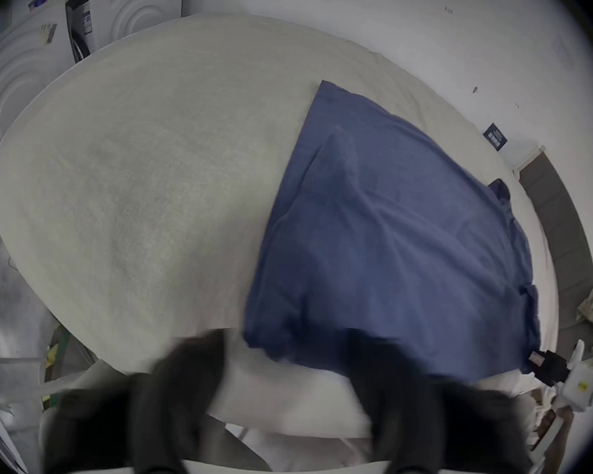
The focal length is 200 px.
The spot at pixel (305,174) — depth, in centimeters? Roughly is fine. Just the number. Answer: 17
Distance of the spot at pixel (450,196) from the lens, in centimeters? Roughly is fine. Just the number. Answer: 24
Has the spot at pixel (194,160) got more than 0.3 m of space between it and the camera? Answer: no
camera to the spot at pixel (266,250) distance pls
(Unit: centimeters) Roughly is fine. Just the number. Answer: 14
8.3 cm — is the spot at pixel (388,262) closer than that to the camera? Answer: no
